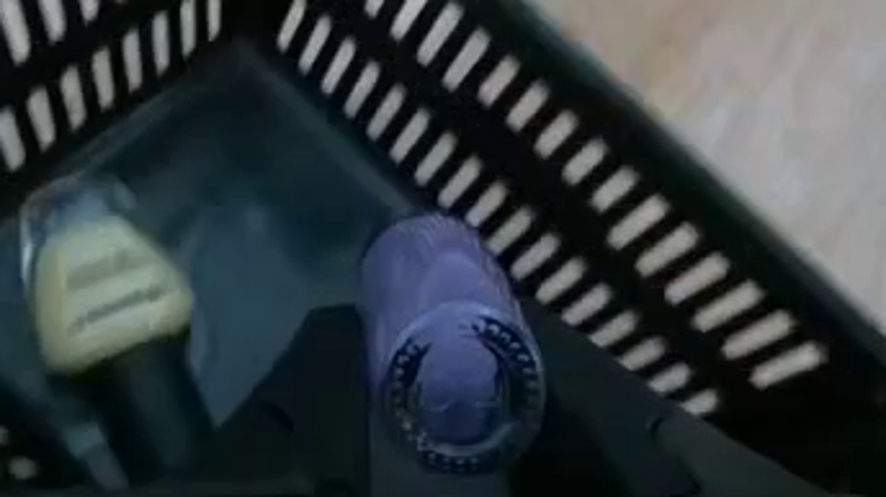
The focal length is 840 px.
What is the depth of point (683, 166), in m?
0.123
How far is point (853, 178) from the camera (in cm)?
21.6
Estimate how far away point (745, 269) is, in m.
0.125
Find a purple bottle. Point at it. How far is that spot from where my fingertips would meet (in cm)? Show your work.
Where the fingertips would meet: at (439, 329), depth ≈ 11.0 cm
Purple bottle: at (454, 366), depth ≈ 8.2 cm
Ahead = object depth - fingertip depth = 8.2 - 11.0 = -2.8 cm
Right of the fingertips ≈ -0.1 cm
Down from the fingertips ≈ -0.1 cm
Distance = sqrt(ahead^2 + right^2 + down^2) = sqrt((-2.8)^2 + (-0.1)^2 + (-0.1)^2) = 2.8 cm
